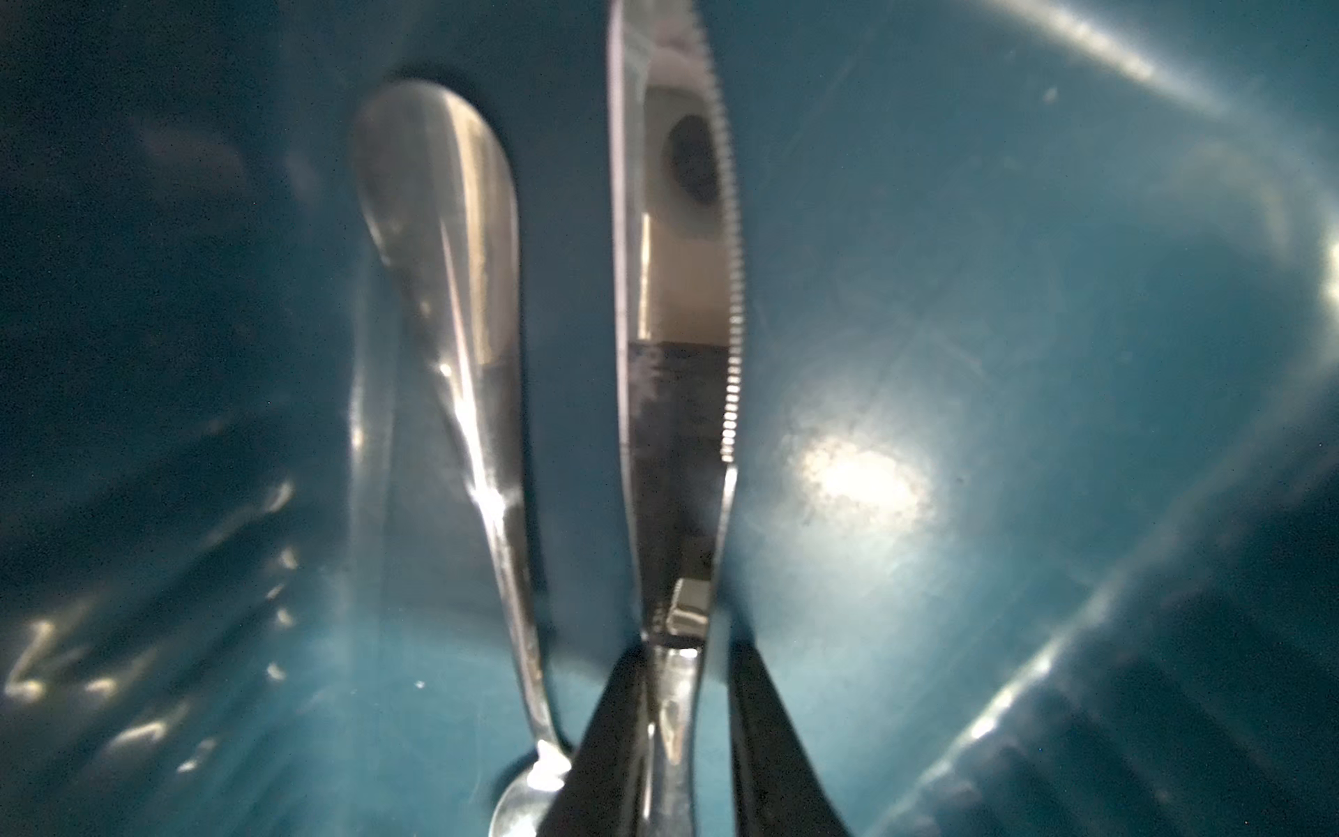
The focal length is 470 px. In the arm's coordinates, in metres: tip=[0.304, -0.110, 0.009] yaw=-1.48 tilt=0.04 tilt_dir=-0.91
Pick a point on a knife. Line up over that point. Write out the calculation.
Knife: pixel (674, 291)
Going straight down, the gripper lands at: (672, 684)
Error right in the image: about 0.001 m
Error up in the image: about 0.073 m
Image right, in the arm's axes = (cos(yaw), sin(yaw)) = (cos(-1.48), sin(-1.48)) = (0.091, -0.996)
Image up, in the arm's axes = (-sin(yaw), cos(yaw)) = (0.996, 0.091)
Move = error right * image right + error up * image up = 0.001 * (0.091, -0.996) + 0.073 * (0.996, 0.091) = (0.073, 0.006) m
New position = tip + move = (0.304, -0.110) + (0.073, 0.006) = (0.377, -0.104) m
Distance to move = sqrt(0.073^2 + 0.006^2) = 0.073 m
Lined up to begin with (within 0.02 m)? 0.073 >= 0.02, so no
